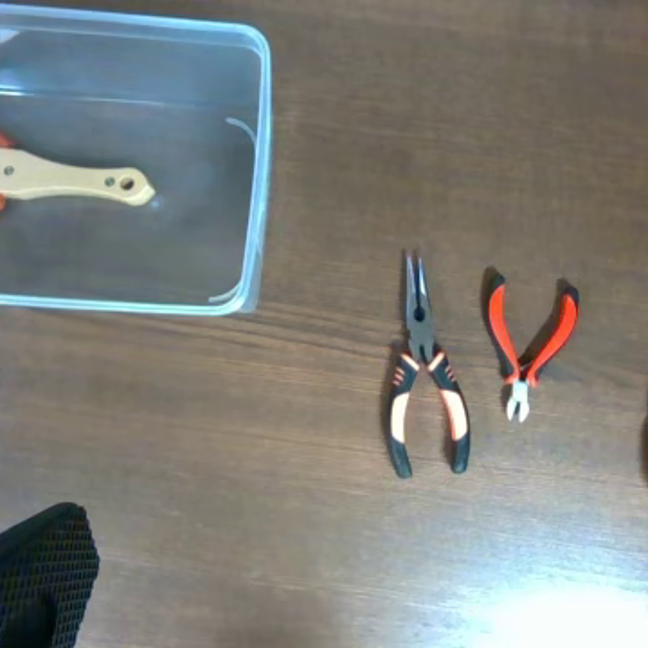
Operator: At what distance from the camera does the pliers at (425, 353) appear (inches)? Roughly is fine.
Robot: 17 in.
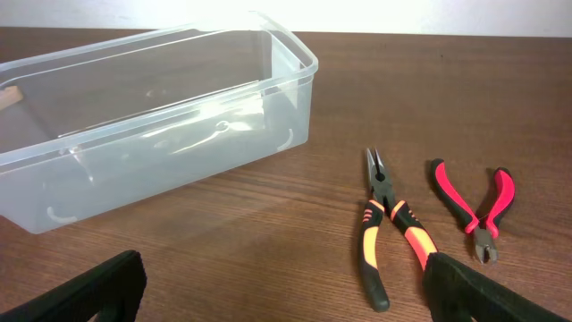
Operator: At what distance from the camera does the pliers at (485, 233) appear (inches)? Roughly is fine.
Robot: 9 in.
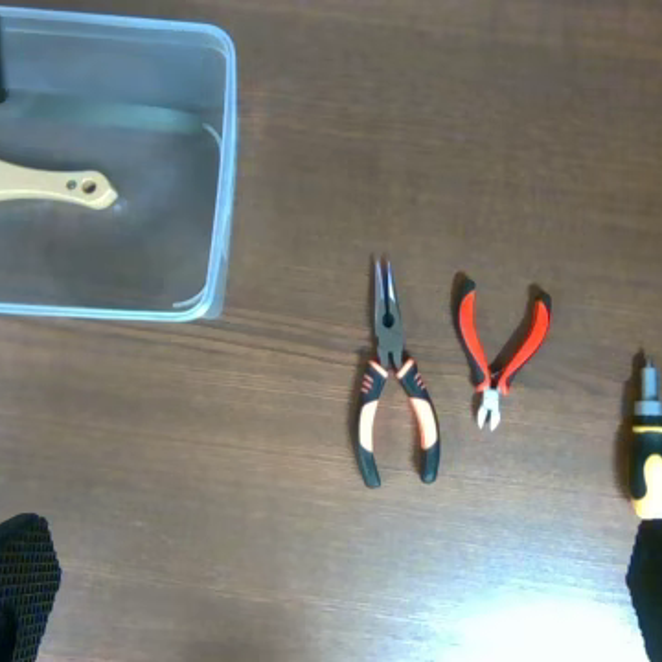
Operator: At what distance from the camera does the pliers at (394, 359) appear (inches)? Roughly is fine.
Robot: 17 in.
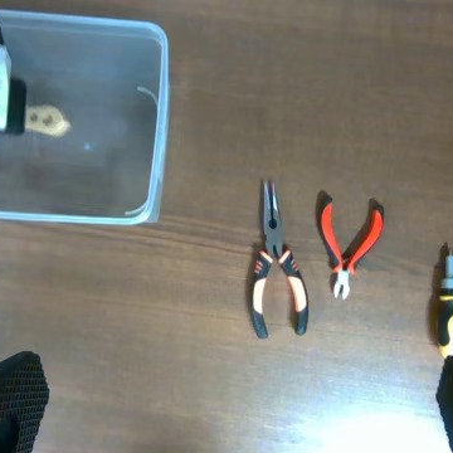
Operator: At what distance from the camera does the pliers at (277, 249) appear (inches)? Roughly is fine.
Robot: 17 in.
